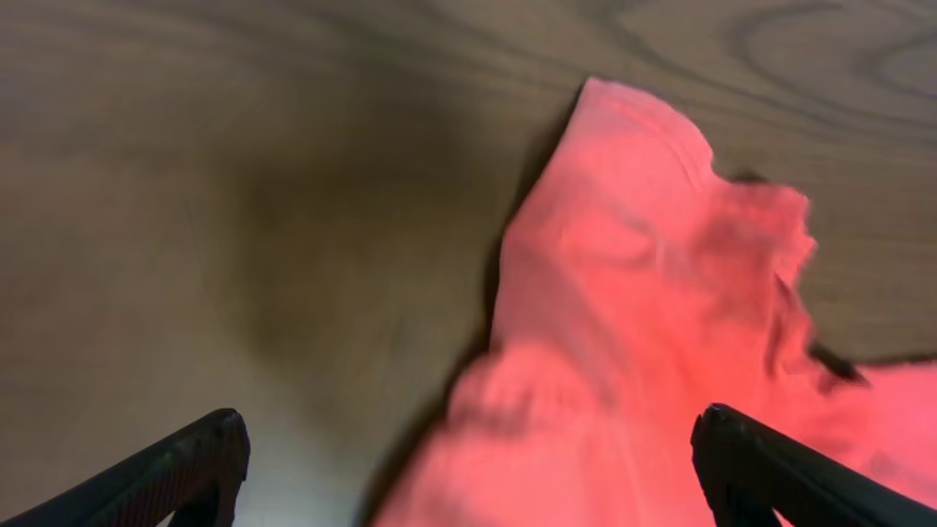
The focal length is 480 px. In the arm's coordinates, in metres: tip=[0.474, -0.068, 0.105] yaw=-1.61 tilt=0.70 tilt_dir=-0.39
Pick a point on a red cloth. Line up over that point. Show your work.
Red cloth: pixel (652, 321)
Going straight down, the gripper lands at: (396, 392)
Error right in the picture ≈ 0.126 m
Error up in the picture ≈ 0.033 m
Picture right, in the arm's axes = (cos(yaw), sin(yaw)) = (cos(-1.61), sin(-1.61)) = (-0.039, -0.999)
Picture up, in the arm's axes = (-sin(yaw), cos(yaw)) = (0.999, -0.039)
Move = error right * picture right + error up * picture up = 0.126 * (-0.039, -0.999) + 0.033 * (0.999, -0.039) = (0.028, -0.127) m
New position = tip + move = (0.474, -0.068) + (0.028, -0.127) = (0.502, -0.195) m
Length of the move = sqrt(0.028^2 + (-0.127)^2) = 0.130 m
Lined up already (within 0.02 m)? 0.130 >= 0.02, so no
